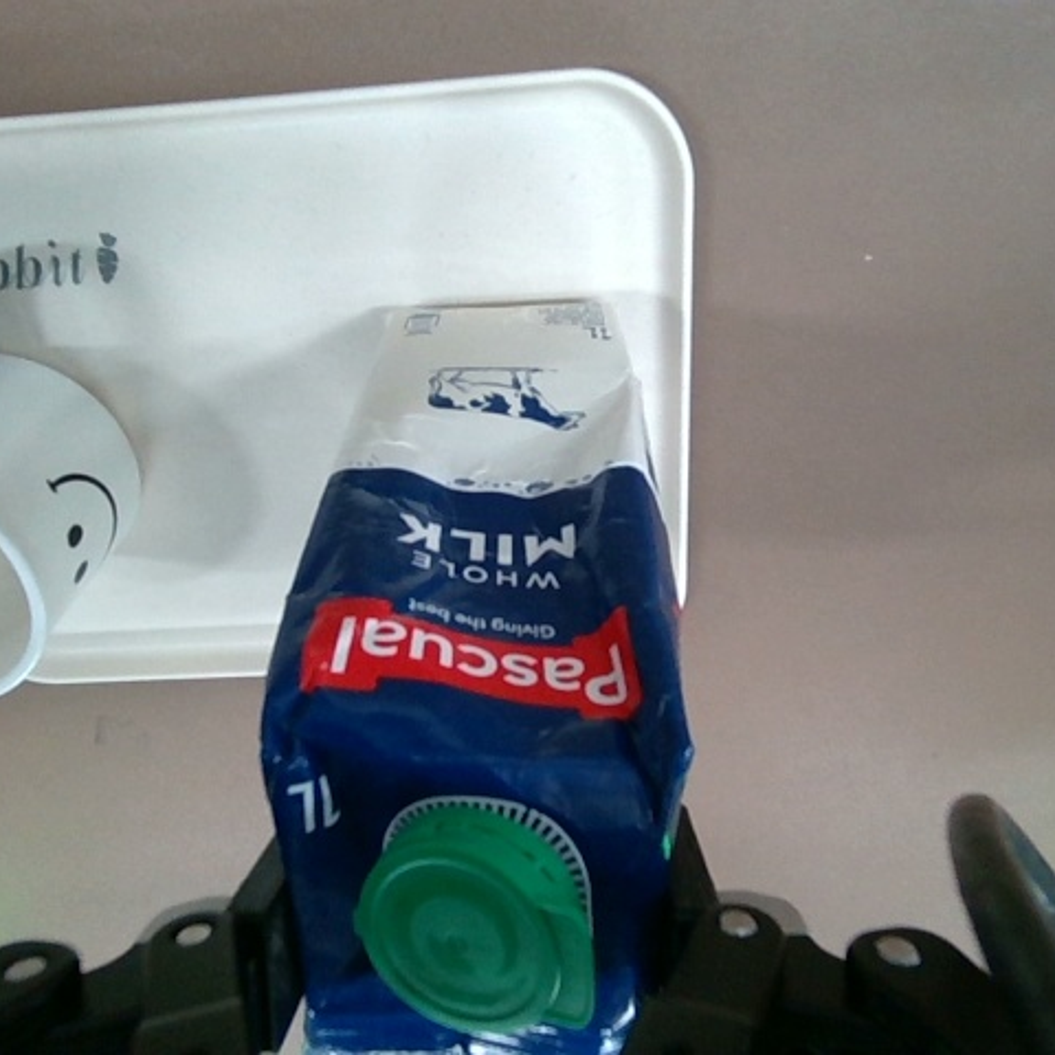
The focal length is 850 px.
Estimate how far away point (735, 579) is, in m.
0.353
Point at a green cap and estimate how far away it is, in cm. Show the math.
Position in the image: (473, 917)
Edges: (357, 927), (583, 909)
Size in the image = √((583 − 357)² + (927 − 909)²) = 227 px
Actual size ≈ 3.2 cm
Distance = focal length × actual size ÷ size in the image = 850 × 3.2 ÷ 227 = 12.0 cm
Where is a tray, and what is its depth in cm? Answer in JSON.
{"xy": [198, 258], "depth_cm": 28.5}
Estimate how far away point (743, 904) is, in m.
0.117
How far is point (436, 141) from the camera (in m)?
0.263
